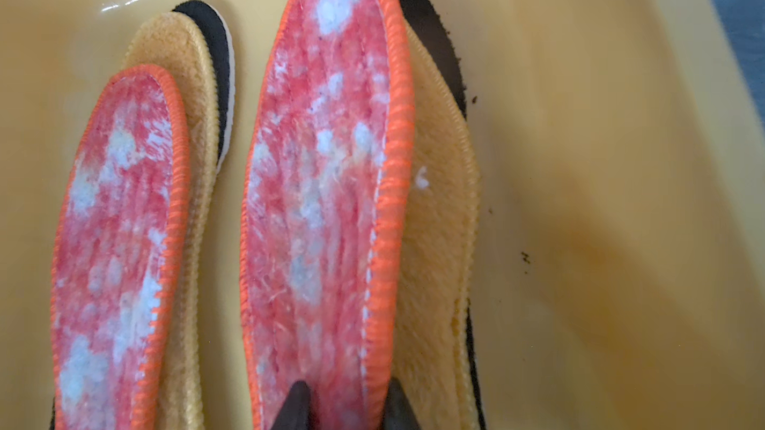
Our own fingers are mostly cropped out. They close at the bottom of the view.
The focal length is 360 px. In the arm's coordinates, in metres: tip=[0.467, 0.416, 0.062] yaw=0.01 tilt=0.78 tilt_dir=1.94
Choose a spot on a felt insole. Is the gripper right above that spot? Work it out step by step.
Felt insole: at (331, 148)
Spot straight below the gripper: (343, 405)
Offset right in the image: about -0.001 m
Offset up in the image: about 0.064 m
Image right, in the arm's axes = (cos(yaw), sin(yaw)) = (cos(0.01), sin(0.01)) = (1.000, 0.010)
Image up, in the arm's axes = (-sin(yaw), cos(yaw)) = (-0.010, 1.000)
Move = offset right * image right + offset up * image up = -0.001 * (1.000, 0.010) + 0.064 * (-0.010, 1.000) = (-0.002, 0.064) m
New position = tip + move = (0.467, 0.416) + (-0.002, 0.064) = (0.465, 0.480) m
Distance to move = sqrt((-0.002)^2 + 0.064^2) = 0.064 m
Lined up (within 0.02 m)? 0.064 >= 0.02, so no
